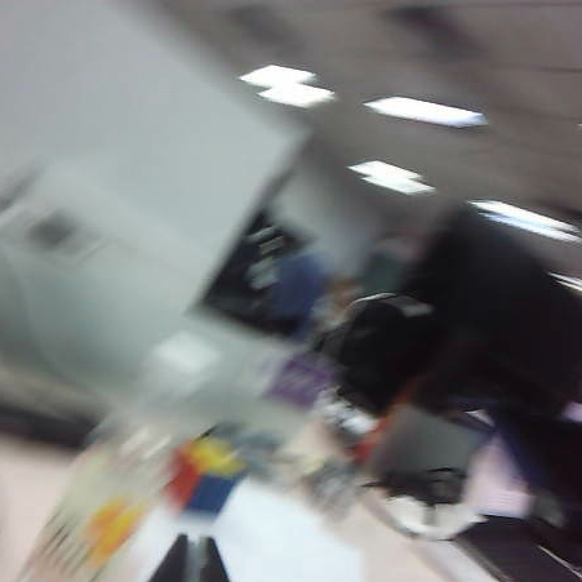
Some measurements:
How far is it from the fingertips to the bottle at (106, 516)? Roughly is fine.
roughly 13 in

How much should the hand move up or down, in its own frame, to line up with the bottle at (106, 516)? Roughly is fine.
9 in down

